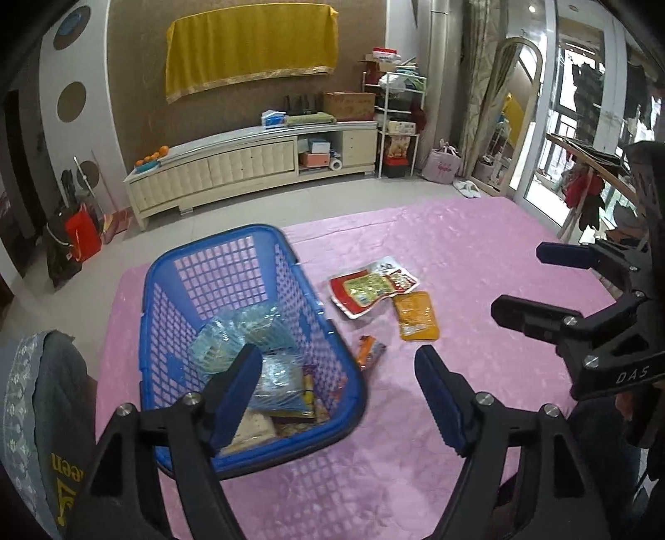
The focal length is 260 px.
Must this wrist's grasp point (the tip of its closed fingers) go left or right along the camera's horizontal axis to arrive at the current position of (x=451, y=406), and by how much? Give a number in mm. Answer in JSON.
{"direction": "right", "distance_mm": 38}

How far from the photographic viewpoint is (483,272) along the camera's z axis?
0.429 m

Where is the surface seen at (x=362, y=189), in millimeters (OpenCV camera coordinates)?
(161, -580, 1575)

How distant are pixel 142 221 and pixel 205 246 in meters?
1.455

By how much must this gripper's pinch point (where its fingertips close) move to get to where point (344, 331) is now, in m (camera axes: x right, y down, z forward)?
(0.010, 0.036, 0.210)

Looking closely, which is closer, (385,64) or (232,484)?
(232,484)

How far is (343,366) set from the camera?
0.584 feet

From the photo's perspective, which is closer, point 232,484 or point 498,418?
point 498,418

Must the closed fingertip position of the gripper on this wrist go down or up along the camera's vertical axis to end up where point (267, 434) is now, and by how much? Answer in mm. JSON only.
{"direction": "down", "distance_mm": 98}

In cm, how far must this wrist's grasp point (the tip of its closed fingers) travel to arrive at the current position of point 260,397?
14.0

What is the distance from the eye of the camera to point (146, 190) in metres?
1.119

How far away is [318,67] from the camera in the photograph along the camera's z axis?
124.9cm

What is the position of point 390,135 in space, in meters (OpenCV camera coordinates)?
(0.364, -0.978, 1.513)

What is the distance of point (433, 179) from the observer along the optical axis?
173.1cm

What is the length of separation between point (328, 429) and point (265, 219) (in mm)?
1290

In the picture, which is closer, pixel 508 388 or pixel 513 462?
pixel 513 462

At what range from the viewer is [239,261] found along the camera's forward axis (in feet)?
1.035

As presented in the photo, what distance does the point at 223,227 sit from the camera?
1248 mm

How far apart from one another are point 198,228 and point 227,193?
0.971 feet

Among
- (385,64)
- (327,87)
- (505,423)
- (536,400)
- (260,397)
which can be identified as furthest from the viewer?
(327,87)

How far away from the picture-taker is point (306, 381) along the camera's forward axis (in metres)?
0.248

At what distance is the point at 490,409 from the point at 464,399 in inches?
0.40

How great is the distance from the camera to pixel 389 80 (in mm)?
1224

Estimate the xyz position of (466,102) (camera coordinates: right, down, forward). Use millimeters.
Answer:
(1016, -1385, 1450)

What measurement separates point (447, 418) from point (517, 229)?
0.674 m

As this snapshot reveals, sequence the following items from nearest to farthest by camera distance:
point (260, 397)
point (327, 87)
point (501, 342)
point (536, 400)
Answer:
point (260, 397) < point (536, 400) < point (501, 342) < point (327, 87)

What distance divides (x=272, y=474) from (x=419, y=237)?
0.475 metres
